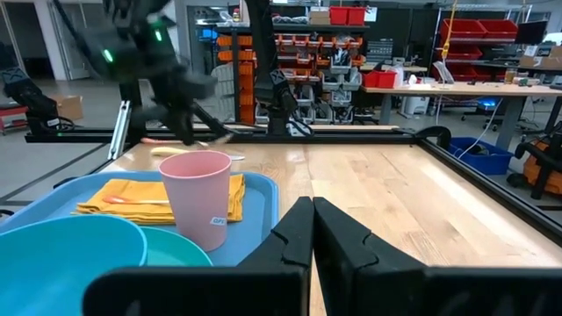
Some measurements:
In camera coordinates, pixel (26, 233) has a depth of 0.24 m.
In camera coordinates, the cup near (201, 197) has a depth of 0.30 m.
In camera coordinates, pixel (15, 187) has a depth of 2.03 m.
